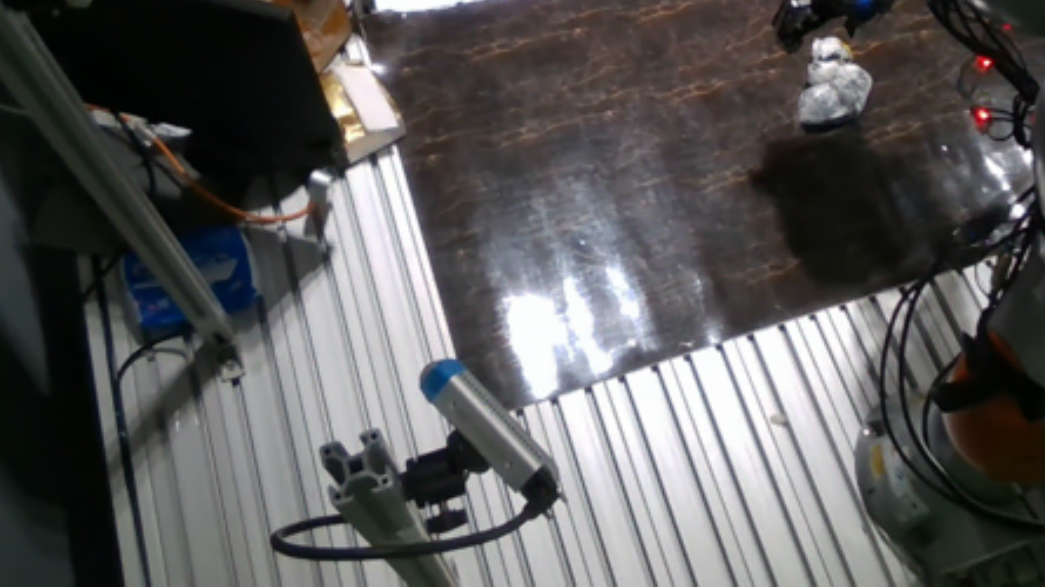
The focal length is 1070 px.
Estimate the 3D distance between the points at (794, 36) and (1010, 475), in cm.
56.2
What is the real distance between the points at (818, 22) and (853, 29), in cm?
9.8
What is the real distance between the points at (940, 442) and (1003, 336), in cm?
13.3
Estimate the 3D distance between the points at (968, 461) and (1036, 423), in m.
0.082
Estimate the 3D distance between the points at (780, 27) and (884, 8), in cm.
13.3
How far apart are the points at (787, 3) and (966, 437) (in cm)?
52.9
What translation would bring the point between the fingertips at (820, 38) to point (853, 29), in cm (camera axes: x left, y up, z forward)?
-4.2, 1.2, 0.2
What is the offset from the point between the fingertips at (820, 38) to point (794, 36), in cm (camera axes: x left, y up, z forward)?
4.0, -0.4, -5.8
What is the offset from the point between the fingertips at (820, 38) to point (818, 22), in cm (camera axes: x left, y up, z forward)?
1.5, 1.0, -7.9
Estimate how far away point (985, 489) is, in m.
0.985
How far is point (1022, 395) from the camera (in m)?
0.919
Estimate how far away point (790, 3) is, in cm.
123.5
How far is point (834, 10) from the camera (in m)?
1.246
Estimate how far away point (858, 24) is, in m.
1.326
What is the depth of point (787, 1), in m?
1.237
